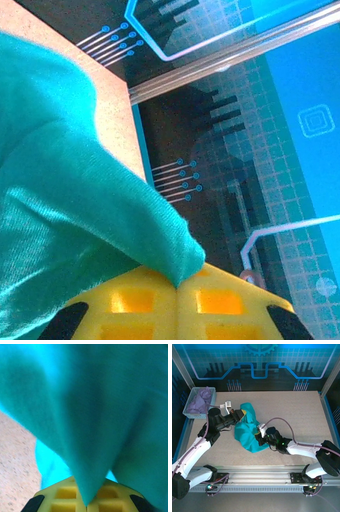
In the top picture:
* **camera depth of the t-shirt at (34, 198) (m):** 0.089
* **the spot at pixel (226, 101) depth beyond the spot at pixel (322, 247) (m):** 0.141
* **sensor-to-spot at pixel (115, 51) distance (m):** 0.719
* **the spot at pixel (67, 52) distance to camera (m):** 0.626
* **estimated depth of the spot at pixel (291, 68) (m):** 0.757
